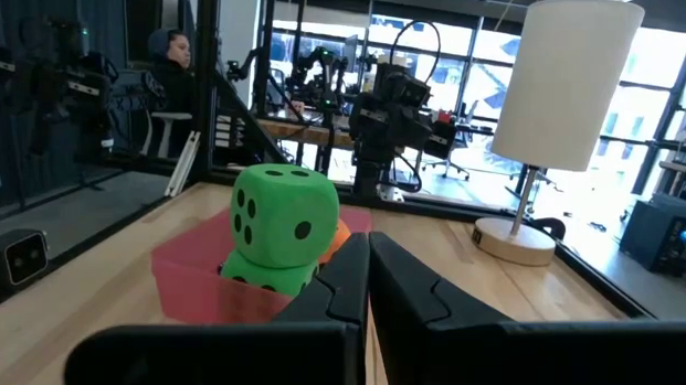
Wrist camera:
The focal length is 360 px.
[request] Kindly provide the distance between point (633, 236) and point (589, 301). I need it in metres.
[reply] approximately 3.488 metres
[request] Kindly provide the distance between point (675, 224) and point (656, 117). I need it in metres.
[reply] approximately 1.529 metres
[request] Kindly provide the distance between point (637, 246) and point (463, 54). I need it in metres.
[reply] approximately 2.491 metres
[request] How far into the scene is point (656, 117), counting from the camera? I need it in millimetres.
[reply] approximately 3810 millimetres
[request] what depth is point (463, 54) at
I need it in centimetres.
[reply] approximately 393.8 centimetres
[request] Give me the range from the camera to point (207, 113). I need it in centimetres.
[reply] approximately 73.3 centimetres
